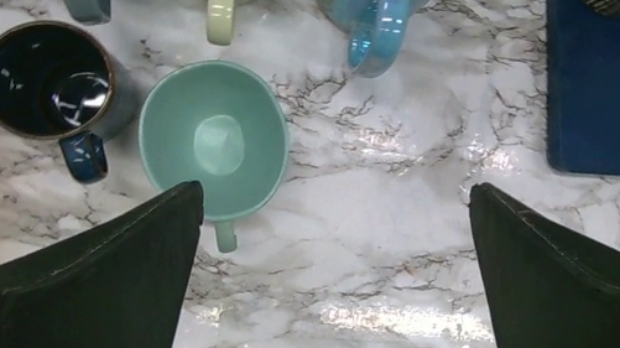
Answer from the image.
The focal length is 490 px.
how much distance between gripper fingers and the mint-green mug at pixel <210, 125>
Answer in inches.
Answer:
8.6 in
